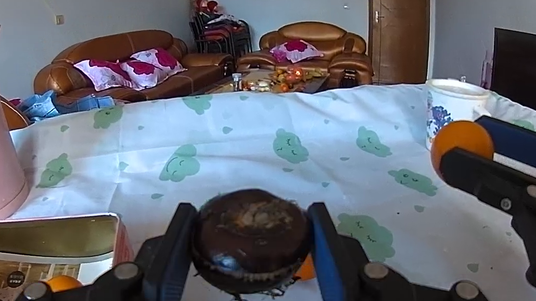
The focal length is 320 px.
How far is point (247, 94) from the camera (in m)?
0.459
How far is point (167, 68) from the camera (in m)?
2.906
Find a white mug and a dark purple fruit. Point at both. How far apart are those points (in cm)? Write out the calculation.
White mug: pixel (453, 101), depth ≈ 34.7 cm
Dark purple fruit: pixel (253, 238), depth ≈ 9.5 cm
Offset across the image ≈ 27.1 cm
Depth offset = 34.7 - 9.5 = 25.2 cm
Distance = √(offset across the image² + depth offset²) = √(27.1² + 25.2²) = 37.0 cm
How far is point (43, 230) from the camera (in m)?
0.206
